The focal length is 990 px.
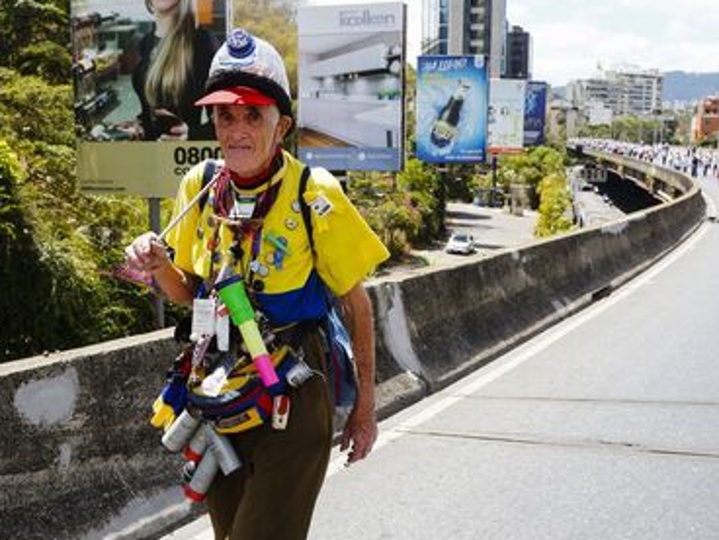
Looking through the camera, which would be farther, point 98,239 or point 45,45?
point 45,45

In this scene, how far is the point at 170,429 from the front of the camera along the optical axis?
306 cm

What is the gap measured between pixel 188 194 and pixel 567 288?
31.9 ft

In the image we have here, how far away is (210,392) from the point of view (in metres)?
2.97

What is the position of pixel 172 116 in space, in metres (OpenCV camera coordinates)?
(-1.64, -1.35, 8.89)

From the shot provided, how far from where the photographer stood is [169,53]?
29.0 feet

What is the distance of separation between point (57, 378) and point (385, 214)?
4384 cm

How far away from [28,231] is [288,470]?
689cm

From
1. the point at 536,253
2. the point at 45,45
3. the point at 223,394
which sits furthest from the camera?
the point at 45,45

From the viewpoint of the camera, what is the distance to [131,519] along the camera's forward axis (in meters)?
4.61

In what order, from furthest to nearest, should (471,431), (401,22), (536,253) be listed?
1. (401,22)
2. (536,253)
3. (471,431)

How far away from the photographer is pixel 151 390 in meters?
5.00

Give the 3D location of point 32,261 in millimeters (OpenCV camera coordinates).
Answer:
(-2957, -78, 9140)

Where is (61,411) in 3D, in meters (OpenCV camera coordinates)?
(-1.32, 0.63, 4.45)

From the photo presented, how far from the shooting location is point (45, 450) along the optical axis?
14.2ft

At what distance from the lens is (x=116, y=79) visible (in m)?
8.97

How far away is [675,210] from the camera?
2368cm

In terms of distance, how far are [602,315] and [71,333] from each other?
20.0 ft

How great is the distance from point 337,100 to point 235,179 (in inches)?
1502

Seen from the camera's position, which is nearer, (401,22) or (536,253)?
(536,253)

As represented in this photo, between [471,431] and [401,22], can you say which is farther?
[401,22]

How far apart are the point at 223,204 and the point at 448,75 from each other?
5530 centimetres

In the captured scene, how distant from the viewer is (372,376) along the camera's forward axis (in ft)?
10.7
